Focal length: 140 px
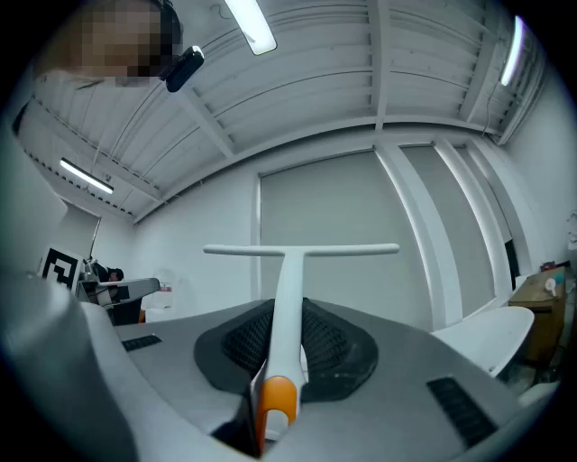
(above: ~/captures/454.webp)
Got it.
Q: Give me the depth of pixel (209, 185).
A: approx. 1.85m
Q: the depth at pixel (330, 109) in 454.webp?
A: approx. 1.27m
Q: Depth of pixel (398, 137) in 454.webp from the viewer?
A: approx. 1.26m
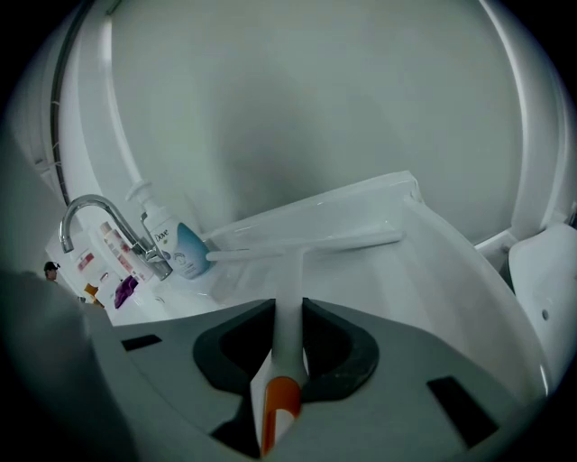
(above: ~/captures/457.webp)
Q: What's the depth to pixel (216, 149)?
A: approx. 0.29m
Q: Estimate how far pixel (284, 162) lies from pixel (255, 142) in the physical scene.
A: approx. 0.08m
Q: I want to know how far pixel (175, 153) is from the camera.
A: approx. 0.30m
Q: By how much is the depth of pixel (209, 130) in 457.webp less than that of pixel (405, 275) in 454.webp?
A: 0.66m
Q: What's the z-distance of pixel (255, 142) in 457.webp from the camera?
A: approx. 0.27m
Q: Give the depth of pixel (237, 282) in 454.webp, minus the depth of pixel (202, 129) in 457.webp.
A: 0.90m
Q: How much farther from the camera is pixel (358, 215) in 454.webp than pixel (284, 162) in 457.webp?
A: 0.94m
